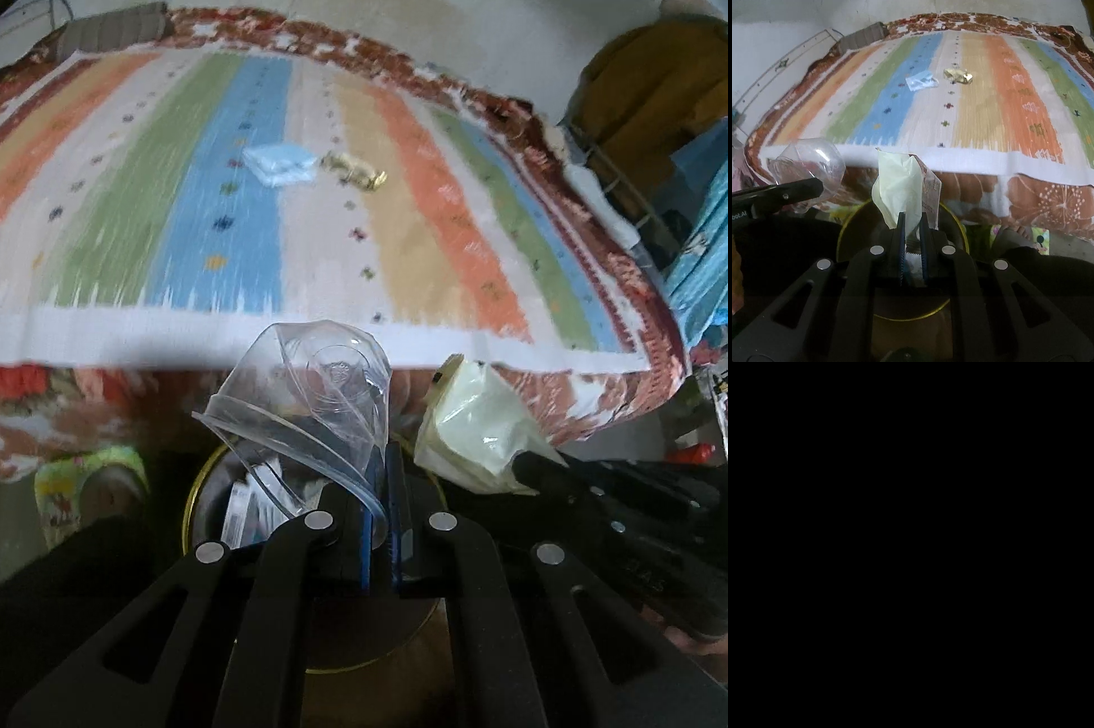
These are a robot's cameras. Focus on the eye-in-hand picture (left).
In camera coordinates, the gold wrapper at (353,169) has a depth of 16 inches.
The distance separating the light blue wrapper at (280,163) and the gold wrapper at (353,169) is roughly 4 inches.
The camera's distance to the spot at (651,346) comes out to 23 inches.
